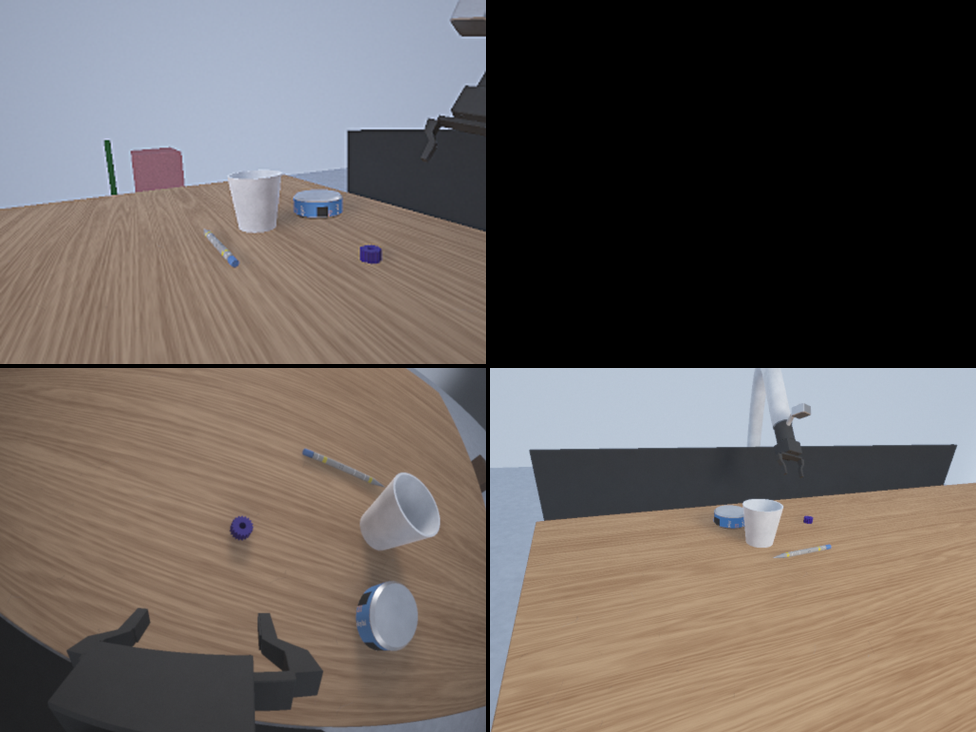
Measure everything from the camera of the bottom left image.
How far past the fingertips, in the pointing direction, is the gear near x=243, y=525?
5.5in

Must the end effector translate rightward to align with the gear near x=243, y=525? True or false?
true

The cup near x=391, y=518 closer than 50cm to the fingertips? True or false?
true

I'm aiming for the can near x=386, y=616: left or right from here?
right

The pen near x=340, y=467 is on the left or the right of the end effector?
right

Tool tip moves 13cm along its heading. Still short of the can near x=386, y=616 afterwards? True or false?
false

